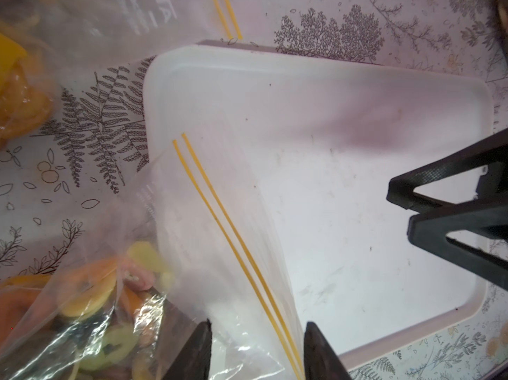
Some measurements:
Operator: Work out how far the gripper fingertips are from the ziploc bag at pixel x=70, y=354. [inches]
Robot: Approx. 3.9 inches.
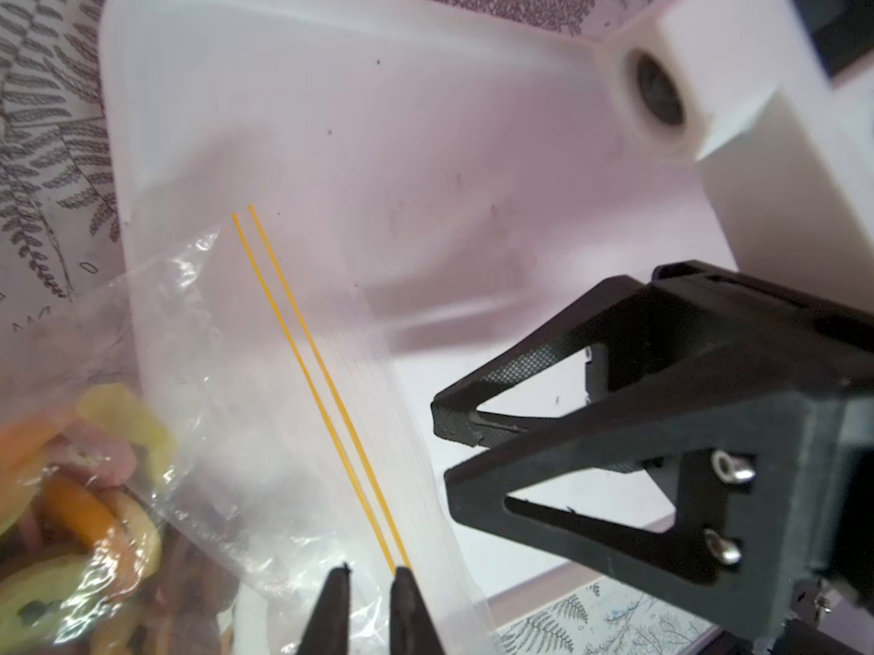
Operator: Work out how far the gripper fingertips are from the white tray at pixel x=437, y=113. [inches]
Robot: Approx. 6.6 inches.
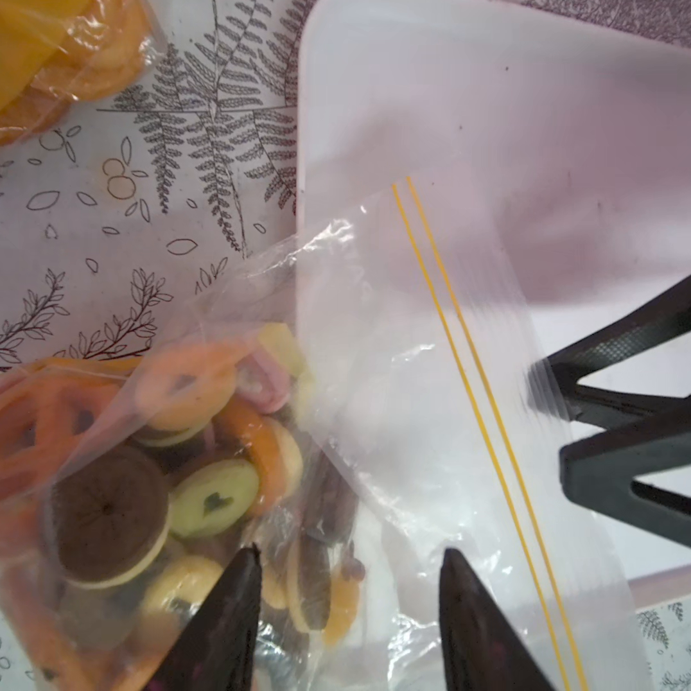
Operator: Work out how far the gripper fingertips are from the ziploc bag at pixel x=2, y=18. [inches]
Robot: Approx. 6.1 inches.
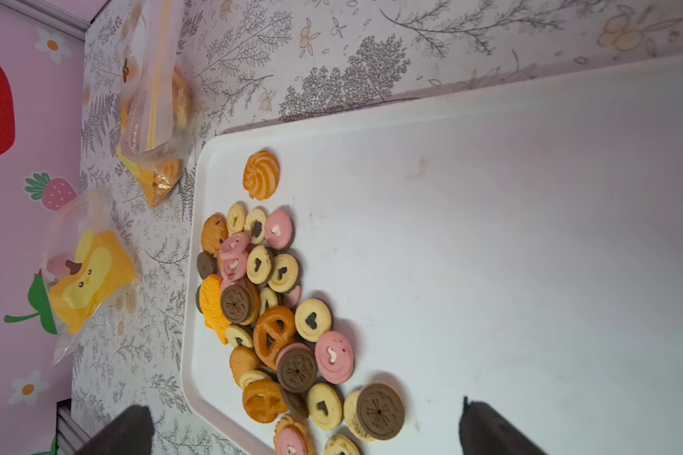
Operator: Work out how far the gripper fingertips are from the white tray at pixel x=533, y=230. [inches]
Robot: Approx. 6.0 inches.
